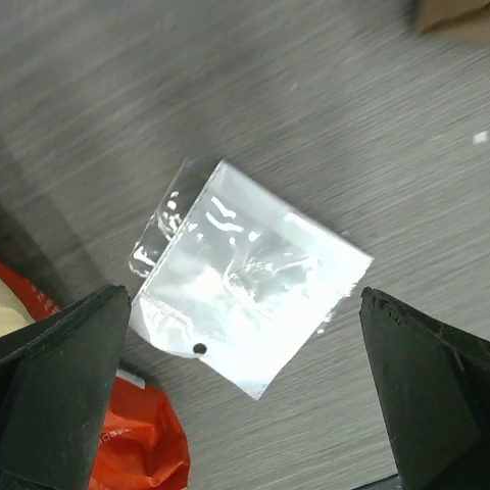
Prompt: side-to-side offset of the box at (478, 26) from fingertips
Report lengths in metres.
Response: right by 0.098 m

Prompt: What's the remaining forward stroke to the box at (478, 26), in metres?
Response: approx. 0.094 m

